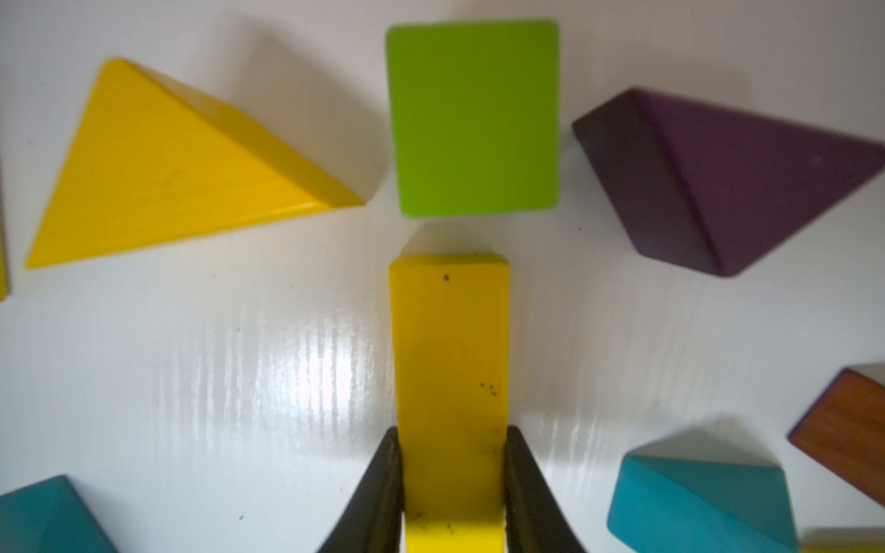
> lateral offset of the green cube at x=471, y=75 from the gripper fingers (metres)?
0.003 metres right
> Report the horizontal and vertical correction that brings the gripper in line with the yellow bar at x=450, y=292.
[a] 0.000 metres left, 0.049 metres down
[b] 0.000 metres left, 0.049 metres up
b
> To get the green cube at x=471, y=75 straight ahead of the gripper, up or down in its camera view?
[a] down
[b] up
b
